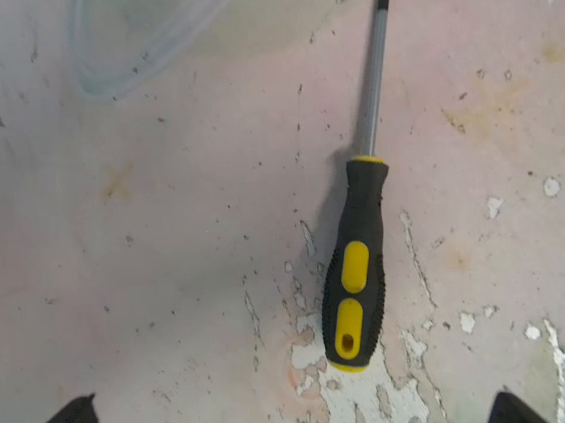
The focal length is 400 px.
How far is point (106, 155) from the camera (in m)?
0.21
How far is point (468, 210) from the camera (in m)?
0.17
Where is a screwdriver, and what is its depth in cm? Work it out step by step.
Location: (354, 281)
Edges: (348, 371), (371, 28)
Span in pixels = √((371 - 348)² + (371 - 28)²) = 344 px
Actual span ≈ 14.0 cm
Distance from the camera = focal length · actual span / span in pixels = 400 · 14.0 / 344 = 16.3 cm
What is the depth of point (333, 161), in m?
0.19
